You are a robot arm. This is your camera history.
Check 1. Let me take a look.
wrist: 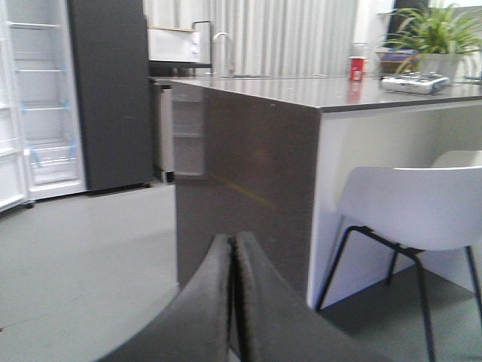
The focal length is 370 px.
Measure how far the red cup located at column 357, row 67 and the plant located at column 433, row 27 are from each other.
0.34 m
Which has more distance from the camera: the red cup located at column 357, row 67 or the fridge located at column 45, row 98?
the fridge
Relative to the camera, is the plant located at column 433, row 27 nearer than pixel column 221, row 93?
nope
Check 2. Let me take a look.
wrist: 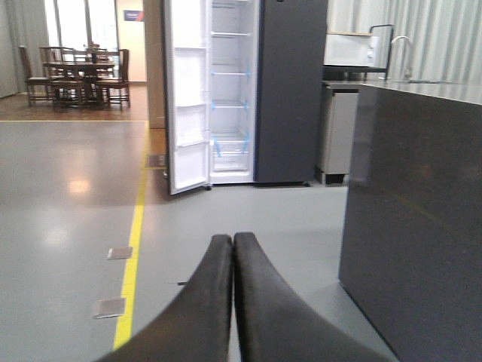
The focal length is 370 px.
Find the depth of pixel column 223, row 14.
3.01 m
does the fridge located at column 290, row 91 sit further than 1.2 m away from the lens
yep
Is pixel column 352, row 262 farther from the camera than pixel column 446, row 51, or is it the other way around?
pixel column 446, row 51
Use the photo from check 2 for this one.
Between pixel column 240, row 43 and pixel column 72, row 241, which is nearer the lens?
pixel column 72, row 241
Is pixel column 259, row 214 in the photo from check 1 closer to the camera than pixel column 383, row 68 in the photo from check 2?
yep
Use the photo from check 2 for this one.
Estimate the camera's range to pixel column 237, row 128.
3.28 m
